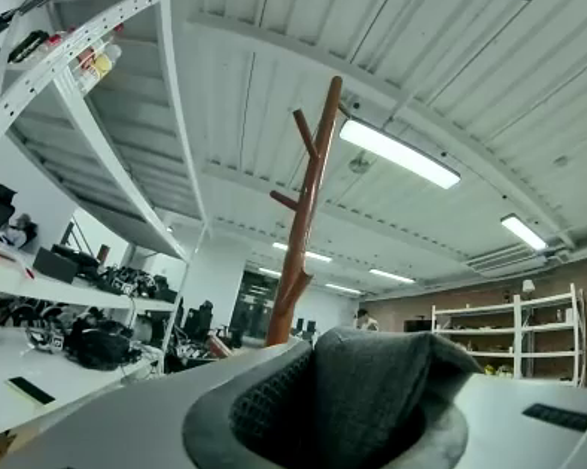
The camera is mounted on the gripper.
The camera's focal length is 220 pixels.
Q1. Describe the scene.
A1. A low, wide-angle view looks up into a workshop-like room with a white ribbed ceiling and long bright lights. A brown post with short pegs rises in the middle, behind a dark gripper-like shape in the foreground. Cluttered white shelves stand on the left, and more white shelving stands against a brownish wall on the right.

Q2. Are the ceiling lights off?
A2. No, they're on.

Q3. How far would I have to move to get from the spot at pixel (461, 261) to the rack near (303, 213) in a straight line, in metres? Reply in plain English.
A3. Estimated: 4.61 m.

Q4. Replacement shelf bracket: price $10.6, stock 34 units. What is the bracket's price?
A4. The bracket's price is $10.6.

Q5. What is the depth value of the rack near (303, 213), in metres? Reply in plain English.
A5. Maybe 0.36 m.

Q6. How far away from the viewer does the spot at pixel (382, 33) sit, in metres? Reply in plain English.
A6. The depth is 1.16 m.

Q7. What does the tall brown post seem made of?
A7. Wood, with a glossy finish

